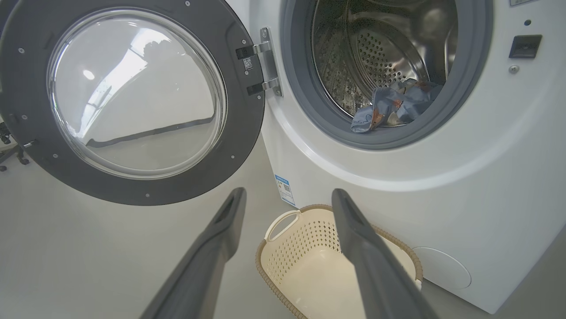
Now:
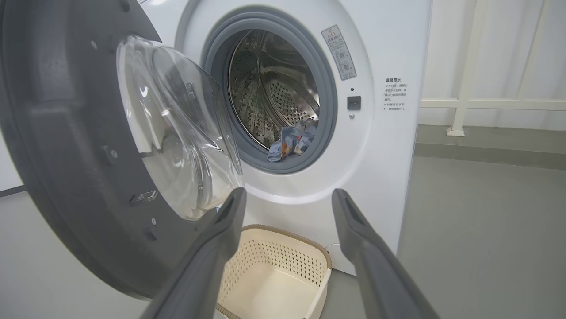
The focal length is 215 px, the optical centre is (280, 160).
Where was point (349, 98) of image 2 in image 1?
[517, 38]
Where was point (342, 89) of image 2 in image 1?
[507, 22]
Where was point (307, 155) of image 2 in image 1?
[416, 127]
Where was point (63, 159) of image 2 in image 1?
moved
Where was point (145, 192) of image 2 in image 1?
moved
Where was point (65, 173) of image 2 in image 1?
moved
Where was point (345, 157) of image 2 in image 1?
[482, 134]
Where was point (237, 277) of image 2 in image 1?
[300, 256]
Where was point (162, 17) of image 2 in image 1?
out of view
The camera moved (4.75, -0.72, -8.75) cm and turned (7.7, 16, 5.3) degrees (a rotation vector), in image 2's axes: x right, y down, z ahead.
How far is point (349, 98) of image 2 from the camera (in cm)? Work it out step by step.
Match in image 1: (517, 38)
Lens distortion: too large to triangulate
Estimated depth ≈ 36.1 cm
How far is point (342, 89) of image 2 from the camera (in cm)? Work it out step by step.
Match in image 1: (507, 22)
Lens distortion: too large to triangulate
Estimated depth ≈ 36.0 cm
